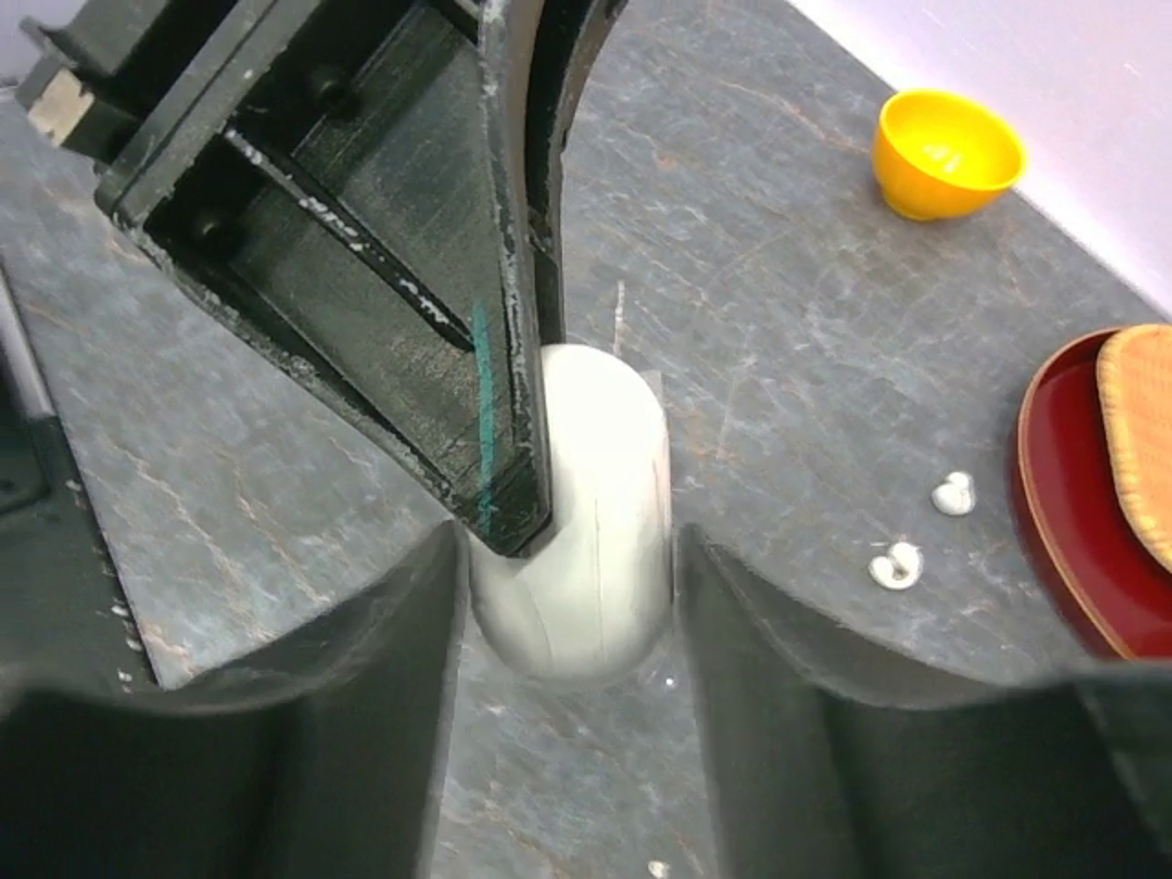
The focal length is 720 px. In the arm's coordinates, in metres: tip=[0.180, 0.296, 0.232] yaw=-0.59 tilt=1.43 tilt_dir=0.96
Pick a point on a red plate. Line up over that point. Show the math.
Red plate: at (1108, 586)
Going straight down, the gripper lands at: (573, 540)
Offset right in the picture ≈ 0.337 m
Offset up in the picture ≈ 0.083 m (measured parallel to the ground, though from here the point appears below the landing spot)
Picture right, in the arm's axes = (cos(yaw), sin(yaw)) = (cos(-0.59), sin(-0.59)) = (0.831, -0.556)
Picture up, in the arm's axes = (-sin(yaw), cos(yaw)) = (0.556, 0.831)
Move = offset right · picture right + offset up · picture up = 0.337 · (0.831, -0.556) + 0.083 · (0.556, 0.831) = (0.326, -0.118) m
Target = tip + move = (0.180, 0.296) + (0.326, -0.118) = (0.506, 0.178) m
Length of the move = √(0.326² + (-0.118)²) = 0.347 m
Lined up to begin with (within 0.02 m)? 0.347 ≥ 0.02, so no
